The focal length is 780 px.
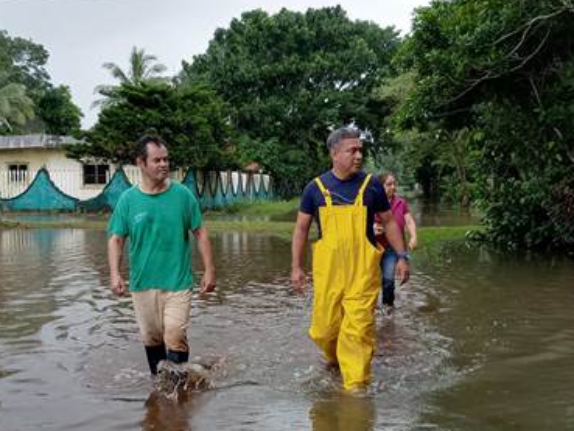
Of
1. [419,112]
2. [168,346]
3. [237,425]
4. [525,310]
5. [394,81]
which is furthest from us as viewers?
[394,81]

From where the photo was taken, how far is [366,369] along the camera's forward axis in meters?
5.38

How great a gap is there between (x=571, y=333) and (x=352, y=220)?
332 cm

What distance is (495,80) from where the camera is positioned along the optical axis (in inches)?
590

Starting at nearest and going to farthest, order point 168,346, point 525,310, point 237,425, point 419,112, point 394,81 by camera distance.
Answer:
point 237,425, point 168,346, point 525,310, point 419,112, point 394,81

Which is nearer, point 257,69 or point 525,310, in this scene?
point 525,310

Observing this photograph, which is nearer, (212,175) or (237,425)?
(237,425)

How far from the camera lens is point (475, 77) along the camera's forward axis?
577 inches

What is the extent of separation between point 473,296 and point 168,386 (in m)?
5.63

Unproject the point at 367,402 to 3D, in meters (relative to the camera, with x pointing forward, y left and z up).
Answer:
(5.14, -0.54, -1.24)

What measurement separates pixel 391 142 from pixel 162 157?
39449 mm

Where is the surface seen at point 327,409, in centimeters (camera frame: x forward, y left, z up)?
(496, -26, -125)

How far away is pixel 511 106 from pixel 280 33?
28.4 metres

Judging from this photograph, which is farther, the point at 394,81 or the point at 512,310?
the point at 394,81

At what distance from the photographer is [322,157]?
43.7 m

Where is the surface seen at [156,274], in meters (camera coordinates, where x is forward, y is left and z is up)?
(5.49, 0.93, -0.42)

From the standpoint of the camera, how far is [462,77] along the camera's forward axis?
47.7ft

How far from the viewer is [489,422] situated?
4.65 metres

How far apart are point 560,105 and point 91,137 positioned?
21.0 m

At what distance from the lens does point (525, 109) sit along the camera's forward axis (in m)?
15.4

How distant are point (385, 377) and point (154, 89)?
26.3 metres

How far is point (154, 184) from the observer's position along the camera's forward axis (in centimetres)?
547

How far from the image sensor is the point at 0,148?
36.5m
